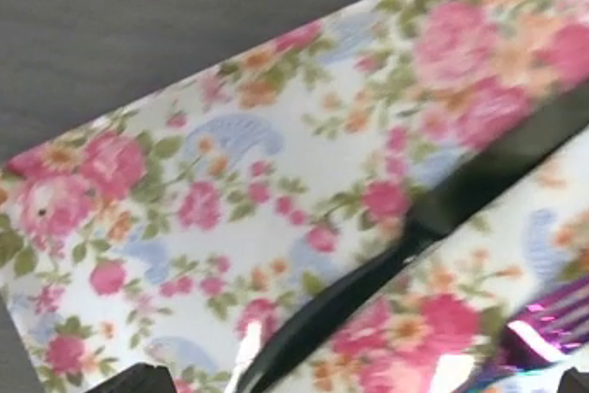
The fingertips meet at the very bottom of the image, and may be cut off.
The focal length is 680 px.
How much more forward travel do the fingers need to be level with the black knife seen at x=429, y=224, in meters? A rough figure will do. Answer in a sentence.
The forward offset of the black knife seen at x=429, y=224 from the gripper's fingertips along the tool axis is 0.11 meters.
how far is the floral tray seen at x=18, y=207 off the gripper centerline, left or right, in meters? A rough figure will do. Answer in a sentence.
The side-to-side move that centers the gripper on the floral tray seen at x=18, y=207 is 0.15 meters left.
how far left or right do the fingers have to go to be in line with the shiny purple fork seen at x=515, y=354
I need it in meters. A rough figure will do. Answer in a sentence.
The off-center distance of the shiny purple fork seen at x=515, y=354 from the gripper centerline is 0.06 meters right.
Would you need to slide right to line up with the black knife seen at x=429, y=224?
Yes
Robot self-check: advance 0.05 meters in gripper direction; still short of the floral tray seen at x=18, y=207?
Yes
